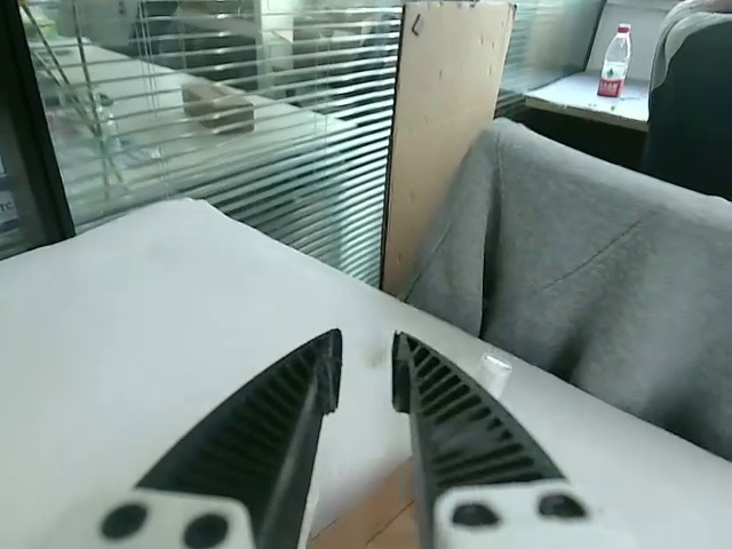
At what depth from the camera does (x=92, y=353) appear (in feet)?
1.581

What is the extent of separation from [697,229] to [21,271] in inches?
26.36

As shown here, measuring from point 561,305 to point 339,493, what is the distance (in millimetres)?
278

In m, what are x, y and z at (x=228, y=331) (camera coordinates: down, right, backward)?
(0.058, -0.156, -0.532)

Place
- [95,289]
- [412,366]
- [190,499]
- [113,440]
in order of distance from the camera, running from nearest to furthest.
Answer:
[190,499] < [412,366] < [113,440] < [95,289]

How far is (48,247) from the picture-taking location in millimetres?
623

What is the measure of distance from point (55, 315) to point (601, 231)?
0.531 m

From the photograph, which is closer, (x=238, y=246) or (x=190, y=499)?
(x=190, y=499)

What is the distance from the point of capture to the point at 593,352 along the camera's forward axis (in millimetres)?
506

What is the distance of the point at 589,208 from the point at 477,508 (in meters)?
0.426

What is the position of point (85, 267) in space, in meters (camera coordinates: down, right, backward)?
(-0.009, -0.339, -0.596)

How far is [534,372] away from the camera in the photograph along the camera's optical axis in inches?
21.57

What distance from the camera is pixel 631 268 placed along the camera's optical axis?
0.448m

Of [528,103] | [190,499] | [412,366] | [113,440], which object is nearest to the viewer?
[190,499]

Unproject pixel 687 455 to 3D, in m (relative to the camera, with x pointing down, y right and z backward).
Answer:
(0.165, 0.281, -0.471)

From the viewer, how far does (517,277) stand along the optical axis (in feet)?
1.749

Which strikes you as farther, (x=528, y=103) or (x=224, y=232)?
(x=528, y=103)

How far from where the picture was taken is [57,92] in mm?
632

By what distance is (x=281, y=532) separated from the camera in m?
0.086

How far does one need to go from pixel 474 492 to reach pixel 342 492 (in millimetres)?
339

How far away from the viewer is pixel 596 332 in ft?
1.624

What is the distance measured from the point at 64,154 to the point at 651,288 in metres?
0.700

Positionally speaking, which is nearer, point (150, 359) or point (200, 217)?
point (150, 359)
